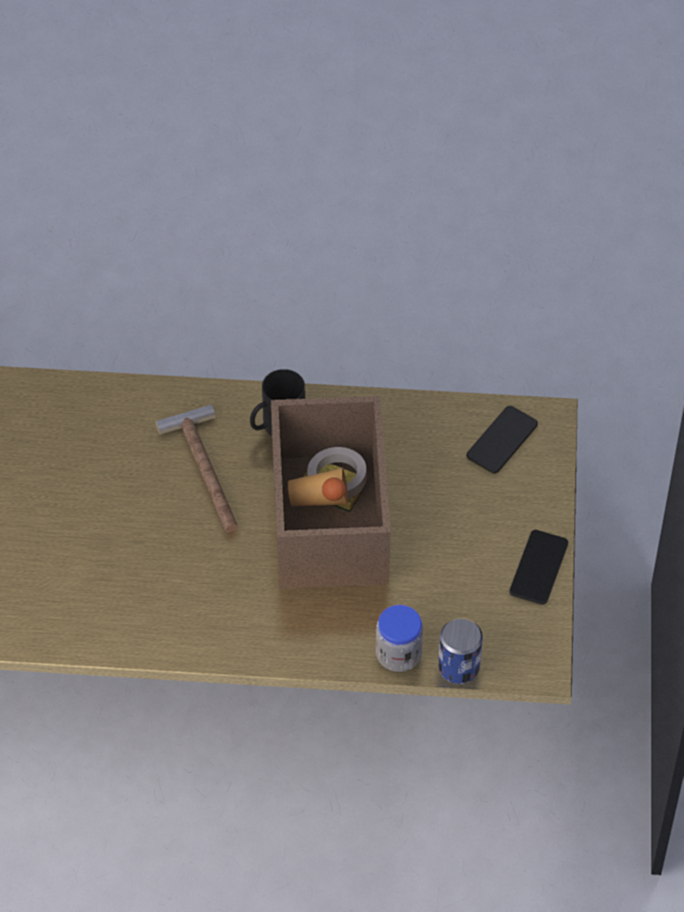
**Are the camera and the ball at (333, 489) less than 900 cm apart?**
Yes.

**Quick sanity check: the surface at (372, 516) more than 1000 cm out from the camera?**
No.

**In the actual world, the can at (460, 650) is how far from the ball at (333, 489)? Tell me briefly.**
Around 38 cm, point to point.

